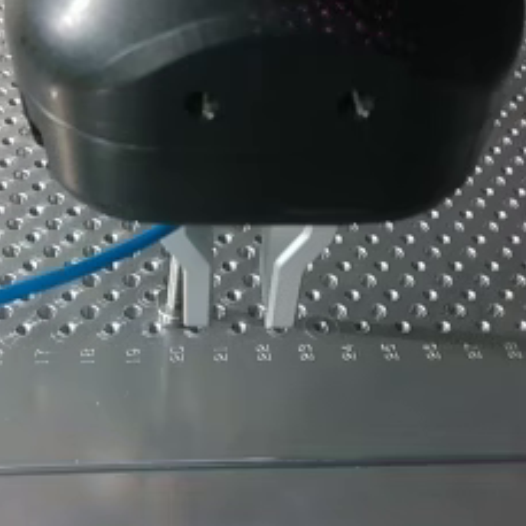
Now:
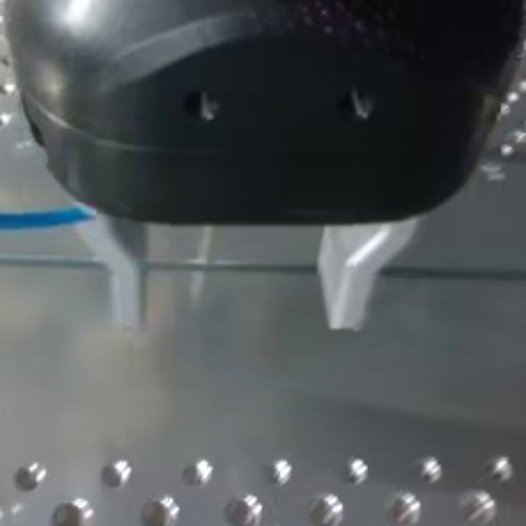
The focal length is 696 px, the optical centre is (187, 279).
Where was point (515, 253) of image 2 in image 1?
[397, 437]
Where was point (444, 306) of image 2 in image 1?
[328, 496]
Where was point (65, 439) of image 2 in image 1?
out of view
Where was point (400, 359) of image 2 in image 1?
out of view
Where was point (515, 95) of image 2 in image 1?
[425, 262]
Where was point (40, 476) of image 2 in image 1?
out of view
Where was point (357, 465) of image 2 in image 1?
out of view
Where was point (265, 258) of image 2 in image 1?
[185, 455]
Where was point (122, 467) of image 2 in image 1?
out of view
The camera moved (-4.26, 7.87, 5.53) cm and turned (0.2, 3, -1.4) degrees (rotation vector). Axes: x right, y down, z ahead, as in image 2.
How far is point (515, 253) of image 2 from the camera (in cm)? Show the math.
In image 1: (397, 437)
Lens distortion: small
With the camera's turn undone = (397, 437) rotated by (-0.2, -3, 1.4) degrees = (354, 442)
Parallax in y = 442 - 253 = 189 px
Pixels from centre = 442 - 279 = 163 px
Depth = (focal length * move down - pixels from centre * move ahead) / parallax = (696 * 7.87 - 163 * 5.53) / 189 = (5477.52 - 901.39) / 189 = 4576.13 / 189 = 24.2 cm
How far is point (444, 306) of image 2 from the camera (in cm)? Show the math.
In image 1: (328, 496)
Lens distortion: small
With the camera's turn undone = (328, 496) rotated by (-0.2, -3, 1.4) degrees = (285, 500)
Parallax in y = 500 - 306 = 194 px
Pixels from centre = 500 - 279 = 221 px
Depth = (focal length * move down - pixels from centre * move ahead) / parallax = (696 * 7.87 - 221 * 5.53) / 194 = (5477.52 - 1222.13) / 194 = 4255.39 / 194 = 21.9 cm
